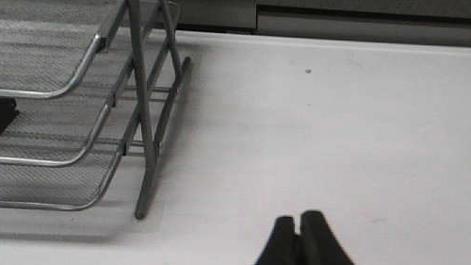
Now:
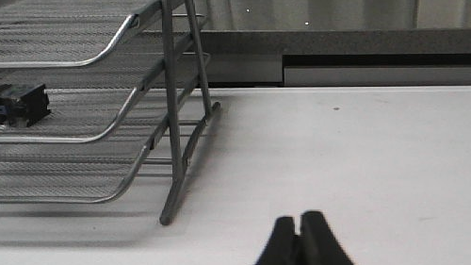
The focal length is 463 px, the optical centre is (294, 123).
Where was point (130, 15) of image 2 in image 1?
[96, 35]
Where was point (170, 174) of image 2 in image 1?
[142, 156]
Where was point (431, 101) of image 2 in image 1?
[402, 65]
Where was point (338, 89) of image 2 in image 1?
[312, 42]
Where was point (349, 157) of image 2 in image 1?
[316, 138]
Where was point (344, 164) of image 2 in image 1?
[310, 148]
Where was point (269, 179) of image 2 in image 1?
[239, 164]
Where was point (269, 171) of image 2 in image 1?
[239, 153]
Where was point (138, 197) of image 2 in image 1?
[112, 182]
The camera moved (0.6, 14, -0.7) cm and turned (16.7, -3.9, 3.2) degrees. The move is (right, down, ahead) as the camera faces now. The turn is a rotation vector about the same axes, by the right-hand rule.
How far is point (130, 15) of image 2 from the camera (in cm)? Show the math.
Same point in image 1: (96, 35)
Lens distortion: small
With the camera's turn undone = (96, 35) rotated by (-16.7, 3.9, -3.2) degrees = (133, 182)
Parallax in y = 182 − 15 = 167 px
Pixels from centre = 182 − 123 = 59 px
Depth = (focal length × move down − pixels from centre × move ahead) / parallax = (463 × 14 − 59 × (-0.7)) / 167 = (6482 − (-41.3)) / 167 = 6523.3 / 167 = 39.1 cm
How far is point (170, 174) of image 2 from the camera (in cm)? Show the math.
Same point in image 1: (142, 156)
Lens distortion: small
With the camera's turn undone = (142, 156) rotated by (-16.7, 3.9, -3.2) degrees = (173, 305)
Parallax in y = 305 − 174 = 131 px
Pixels from centre = 305 − 123 = 182 px
Depth = (focal length × move down − pixels from centre × move ahead) / parallax = (463 × 14 − 182 × (-0.7)) / 131 = (6482 − (-127.4)) / 131 = 6609.4 / 131 = 50.5 cm
